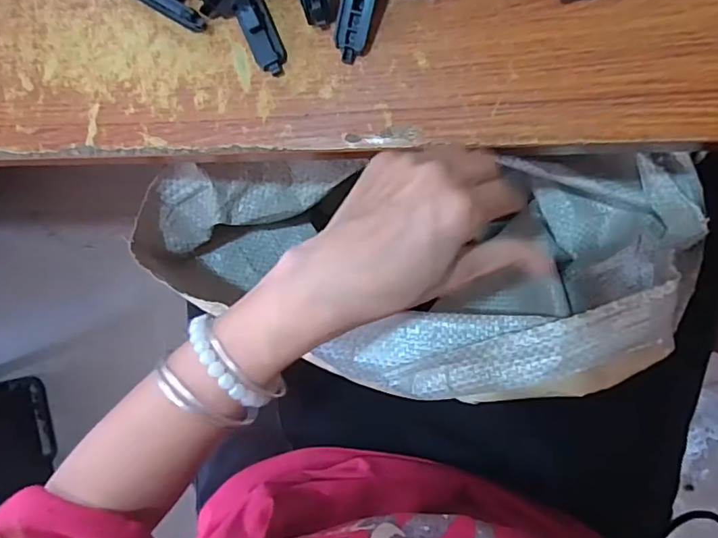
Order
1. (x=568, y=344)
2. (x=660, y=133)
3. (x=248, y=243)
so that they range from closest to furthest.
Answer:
(x=660, y=133)
(x=568, y=344)
(x=248, y=243)

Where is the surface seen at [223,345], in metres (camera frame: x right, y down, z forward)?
(-0.069, 0.038, 0.267)

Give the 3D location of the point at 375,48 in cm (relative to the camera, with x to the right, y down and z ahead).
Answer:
(1.0, -12.6, 29.7)

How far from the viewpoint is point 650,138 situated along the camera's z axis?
0.908 feet

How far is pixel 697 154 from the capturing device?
0.361 m

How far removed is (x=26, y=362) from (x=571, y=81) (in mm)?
1087

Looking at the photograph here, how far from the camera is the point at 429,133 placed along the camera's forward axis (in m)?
0.293

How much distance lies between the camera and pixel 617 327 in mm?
319

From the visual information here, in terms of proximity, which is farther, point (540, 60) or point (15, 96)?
point (15, 96)

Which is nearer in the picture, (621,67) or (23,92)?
(621,67)

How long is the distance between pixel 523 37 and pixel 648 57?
6.5cm

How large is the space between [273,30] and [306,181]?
149 millimetres

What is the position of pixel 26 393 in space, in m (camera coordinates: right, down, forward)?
(-0.608, 0.228, 0.965)

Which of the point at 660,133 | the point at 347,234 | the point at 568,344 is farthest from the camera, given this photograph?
the point at 568,344

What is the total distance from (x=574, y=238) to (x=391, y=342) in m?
0.186

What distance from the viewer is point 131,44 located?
0.319 m

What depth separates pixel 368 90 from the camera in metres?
0.299

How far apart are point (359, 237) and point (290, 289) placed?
1.72 inches

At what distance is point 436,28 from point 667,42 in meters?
0.121

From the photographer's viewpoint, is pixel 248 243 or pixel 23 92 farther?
pixel 248 243

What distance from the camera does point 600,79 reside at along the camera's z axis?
0.279m

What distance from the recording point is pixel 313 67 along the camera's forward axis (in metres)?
0.304

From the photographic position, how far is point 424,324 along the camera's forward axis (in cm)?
38.3
